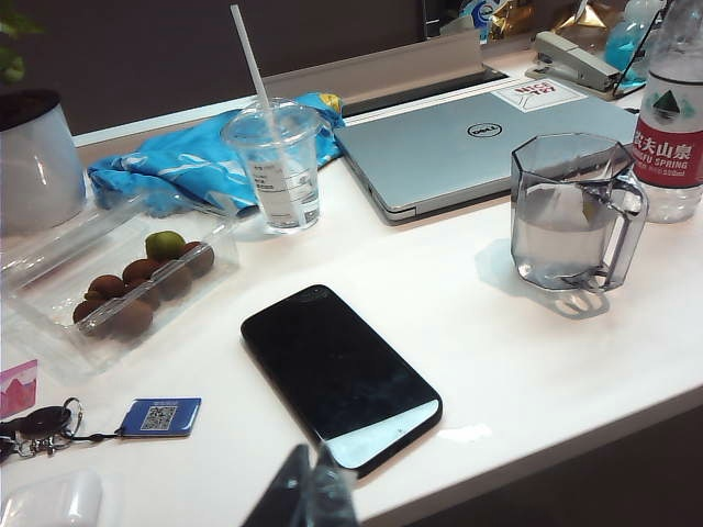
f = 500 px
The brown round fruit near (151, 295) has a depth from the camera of 15.4 in.
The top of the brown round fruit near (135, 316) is 1.7 in above the table.
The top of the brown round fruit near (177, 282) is 1.8 in above the table.
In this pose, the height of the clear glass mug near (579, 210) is 4.0 in.
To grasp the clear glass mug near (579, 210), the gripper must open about 3.6 in.
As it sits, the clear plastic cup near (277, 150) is 4.4 in tall.
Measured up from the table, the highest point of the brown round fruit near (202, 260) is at 2.0 in.
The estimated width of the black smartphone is 3.2 in.
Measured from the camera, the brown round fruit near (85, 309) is 16.0 in away.
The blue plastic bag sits 22.9 in from the camera.
